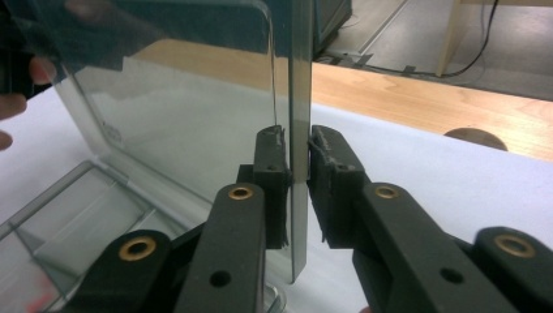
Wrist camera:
Prompt: Depth estimate for the point at (390, 154), please. Use inches. Reply in plain English.
Response: About 9 in.

Prompt: What's the spatial distance between the point at (441, 145) and the point at (348, 201), in inches? Reply in plain English.
Response: roughly 7 in

Prompt: How far off is the point at (401, 153) from whoever took this picture, in inches? Reply in plain English.
Response: 9 in, roughly.

Prompt: which one closer to camera, the point at (351, 55) or the point at (371, 175)? Reply in plain English.
Response: The point at (371, 175), by the look of it.

Prompt: What's the camera's distance to the point at (348, 201), in inches? Reply in plain English.
Response: Maybe 3 in.

Prompt: distance camera the point at (441, 145)
Use inches. Reply in plain English.
Response: 9 in.

